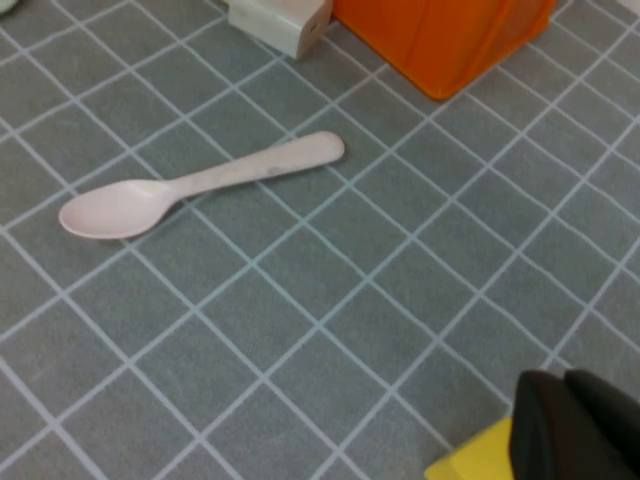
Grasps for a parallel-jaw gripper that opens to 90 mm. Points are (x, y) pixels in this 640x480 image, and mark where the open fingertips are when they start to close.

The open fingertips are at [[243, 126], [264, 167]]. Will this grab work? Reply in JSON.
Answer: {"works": false, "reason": "finger_hits_object"}

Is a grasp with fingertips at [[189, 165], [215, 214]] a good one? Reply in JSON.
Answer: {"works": true}

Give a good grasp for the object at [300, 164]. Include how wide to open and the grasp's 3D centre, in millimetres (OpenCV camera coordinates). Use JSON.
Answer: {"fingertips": [[202, 159], [226, 210]], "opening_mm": 36, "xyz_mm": [-56, -38, 331]}

